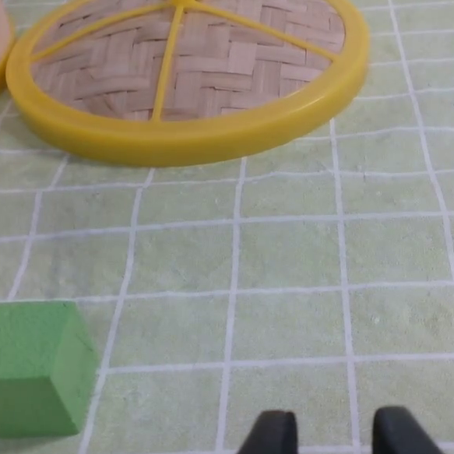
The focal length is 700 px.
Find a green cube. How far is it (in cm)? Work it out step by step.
Position in the image: (27, 362)
Endpoints: (22, 302), (26, 436)
Size in pixels = sqrt((26 - 22)^2 + (436 - 302)^2) = 134 px
True size: about 4.7 cm
Distance from the camera = focal length * true size / size in pixels = 700 * 4.7 / 134 = 24.6 cm
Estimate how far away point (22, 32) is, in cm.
49.4
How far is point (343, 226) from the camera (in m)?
0.33
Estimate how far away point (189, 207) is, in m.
0.34
